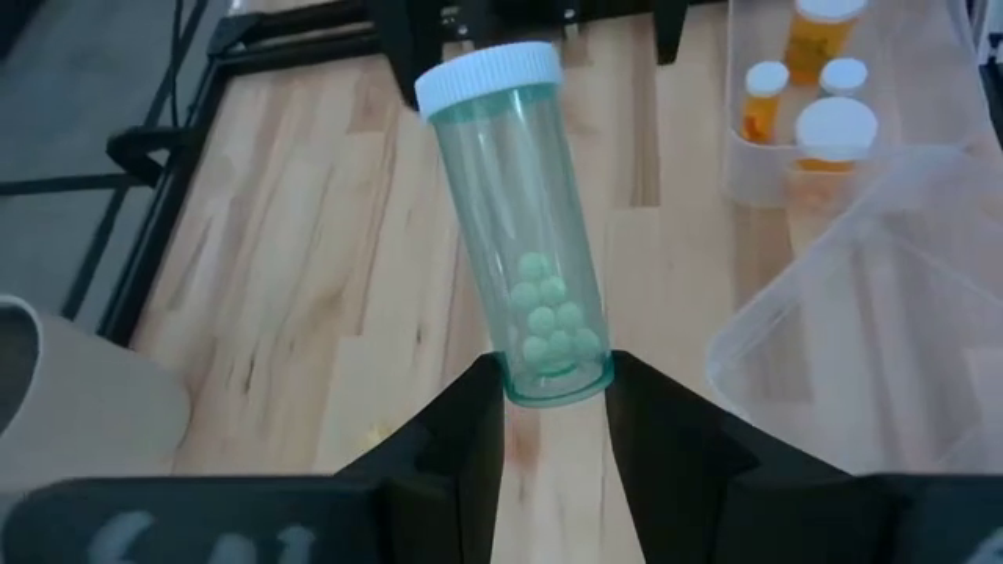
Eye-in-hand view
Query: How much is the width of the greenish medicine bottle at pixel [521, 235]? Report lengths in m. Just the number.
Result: 0.023
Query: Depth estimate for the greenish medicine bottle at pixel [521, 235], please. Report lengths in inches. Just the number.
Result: 3.6
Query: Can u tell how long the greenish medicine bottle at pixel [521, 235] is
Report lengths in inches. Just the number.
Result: 2.6
